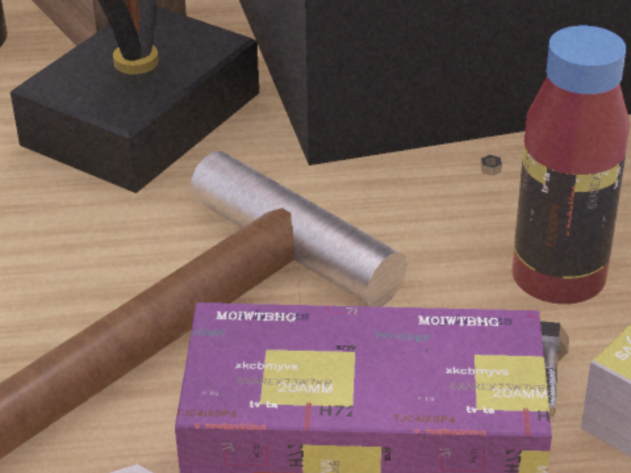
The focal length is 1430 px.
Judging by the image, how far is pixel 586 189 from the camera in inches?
22.84

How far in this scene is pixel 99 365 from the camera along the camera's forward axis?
0.566 meters

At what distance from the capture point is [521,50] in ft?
2.265

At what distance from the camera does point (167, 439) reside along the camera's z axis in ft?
1.841

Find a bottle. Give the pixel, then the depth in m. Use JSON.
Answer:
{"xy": [572, 168], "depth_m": 0.574}

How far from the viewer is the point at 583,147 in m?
0.568

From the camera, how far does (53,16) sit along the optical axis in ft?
2.650

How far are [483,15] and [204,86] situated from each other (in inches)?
5.50

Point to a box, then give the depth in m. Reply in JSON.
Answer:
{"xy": [363, 440], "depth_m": 0.464}

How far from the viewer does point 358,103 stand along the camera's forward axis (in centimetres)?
68.6

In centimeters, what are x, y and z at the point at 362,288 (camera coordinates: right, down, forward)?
(2.0, 2.2, 60.6)

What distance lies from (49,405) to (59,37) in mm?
306

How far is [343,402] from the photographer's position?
0.470 metres

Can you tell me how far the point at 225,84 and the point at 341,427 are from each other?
29.5 cm

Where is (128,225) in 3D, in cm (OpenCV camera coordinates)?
(-8.7, -0.5, 66.7)
